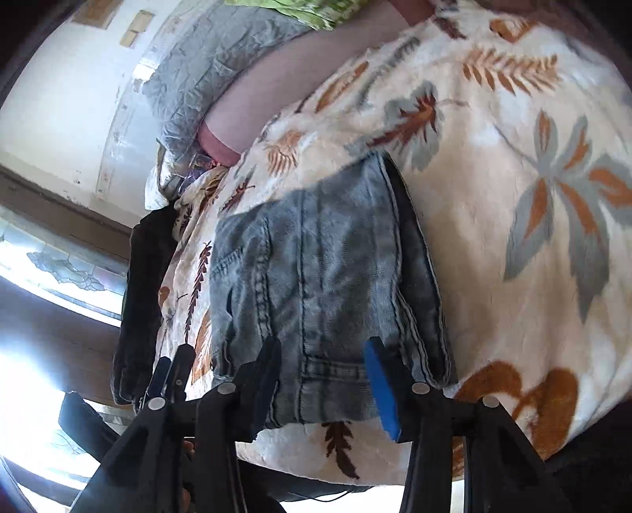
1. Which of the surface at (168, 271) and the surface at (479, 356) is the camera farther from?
the surface at (168, 271)
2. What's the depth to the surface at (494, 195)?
12.7 cm
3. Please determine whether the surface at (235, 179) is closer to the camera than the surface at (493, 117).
no
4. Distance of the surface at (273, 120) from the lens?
51.8 cm
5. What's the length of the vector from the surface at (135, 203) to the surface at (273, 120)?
108.4 cm
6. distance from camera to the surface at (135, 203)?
104.9 cm
